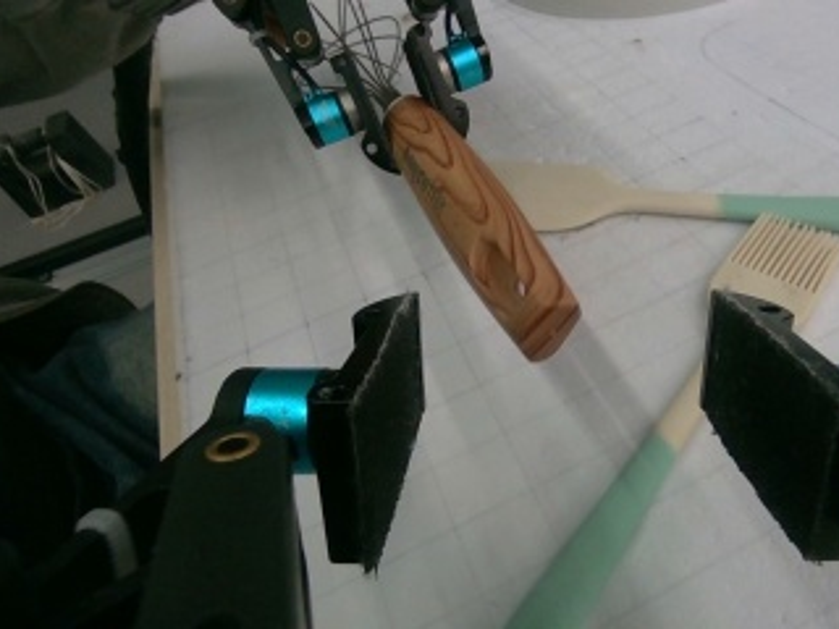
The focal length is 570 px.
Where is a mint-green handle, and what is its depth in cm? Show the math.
Location: (562, 598)
Edges: (578, 527), (620, 558)
Size in the image = √((620 - 578)² + (558 - 527)²) = 52 px
True size ≈ 1.3 cm
Depth = focal length × true size / size in the image = 570 × 1.3 / 52 = 14.2 cm
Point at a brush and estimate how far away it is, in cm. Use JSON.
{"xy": [777, 268], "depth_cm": 18.5}
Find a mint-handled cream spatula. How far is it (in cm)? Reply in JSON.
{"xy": [570, 195], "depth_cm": 23.3}
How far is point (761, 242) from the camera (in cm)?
19.3
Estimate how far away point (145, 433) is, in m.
0.310
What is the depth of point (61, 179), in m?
1.518
